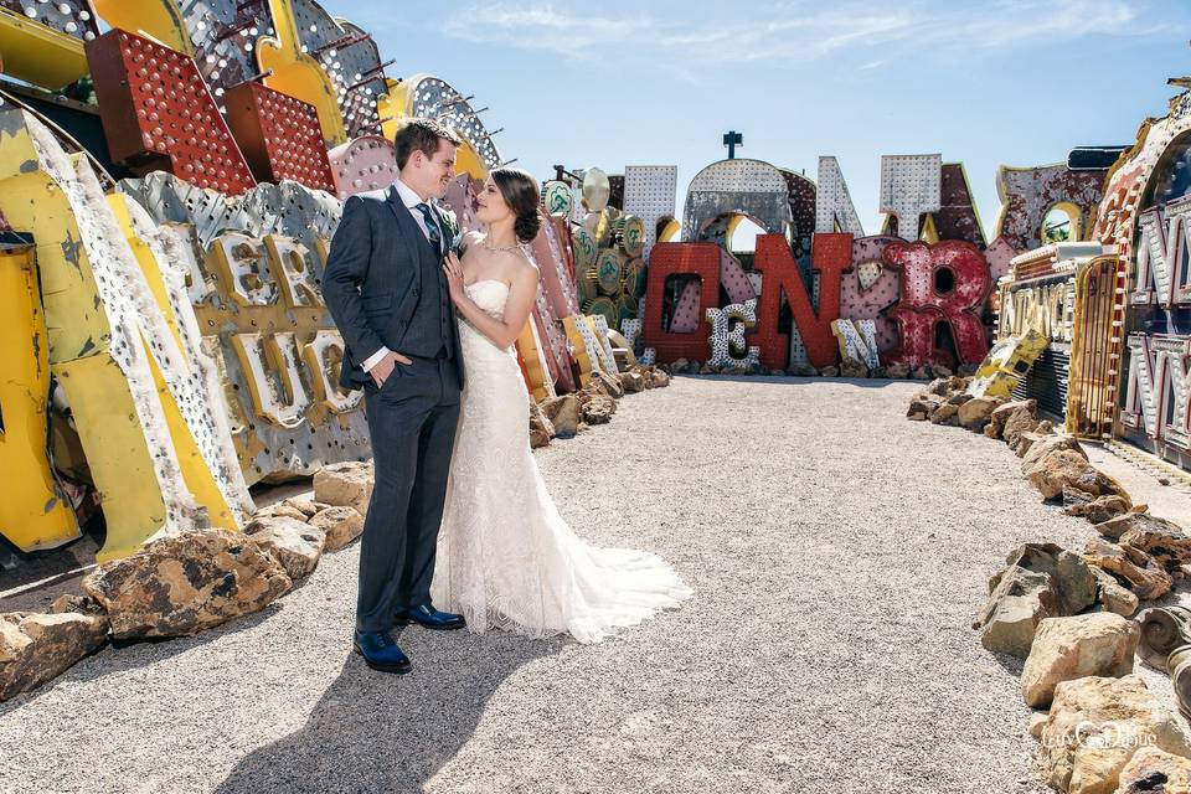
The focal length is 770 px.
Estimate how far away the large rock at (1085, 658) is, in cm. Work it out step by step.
Edge pixels: (1023, 663), (1134, 662)
Physical size ≈ 33.4 cm
Apparent size = sqrt((1134 - 1023)^2 + (663 - 662)^2) = 111 px
Distance from the camera = focal length * physical size / apparent size = 770 * 33.4 / 111 = 231.7 cm
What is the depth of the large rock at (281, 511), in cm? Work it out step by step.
Edge pixels: (258, 509), (314, 512)
Physical size ≈ 29.1 cm
Apparent size = sqrt((314 - 258)^2 + (512 - 509)^2) = 56 px
Distance from the camera = focal length * physical size / apparent size = 770 * 29.1 / 56 = 400.1 cm
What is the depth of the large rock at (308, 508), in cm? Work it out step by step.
Edge pixels: (283, 500), (332, 507)
Physical size ≈ 26.3 cm
Apparent size = sqrt((332 - 283)^2 + (507 - 500)^2) = 49 px
Distance from the camera = focal length * physical size / apparent size = 770 * 26.3 / 49 = 413.3 cm
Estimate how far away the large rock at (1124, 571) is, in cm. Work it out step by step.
Edge pixels: (1090, 541), (1167, 594)
Physical size ≈ 39.6 cm
Apparent size = sqrt((1167 - 1090)^2 + (594 - 541)^2) = 93 px
Distance from the camera = focal length * physical size / apparent size = 770 * 39.6 / 93 = 327.9 cm
